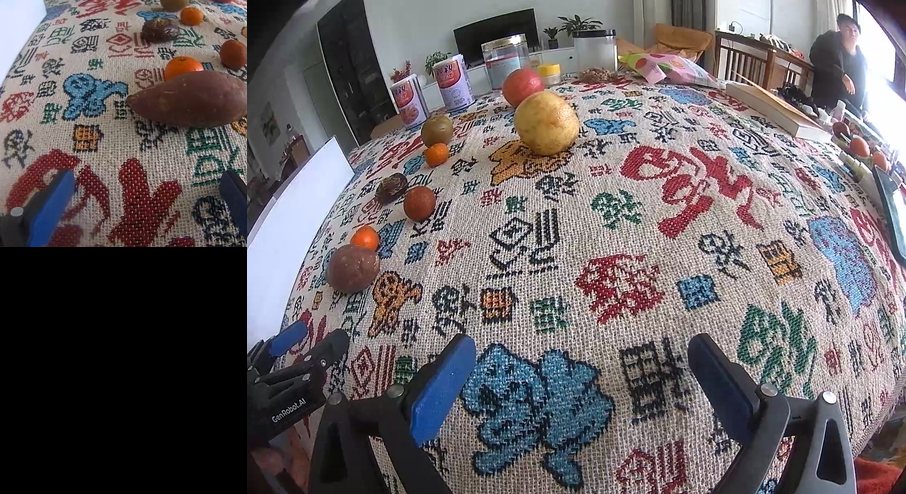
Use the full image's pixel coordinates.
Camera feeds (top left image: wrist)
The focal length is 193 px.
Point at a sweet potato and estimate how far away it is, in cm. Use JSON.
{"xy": [192, 99], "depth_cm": 11.7}
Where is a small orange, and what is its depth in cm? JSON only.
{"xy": [183, 66], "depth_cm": 14.5}
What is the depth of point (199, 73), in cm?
12.0
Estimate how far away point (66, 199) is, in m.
0.095
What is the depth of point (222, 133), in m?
0.134
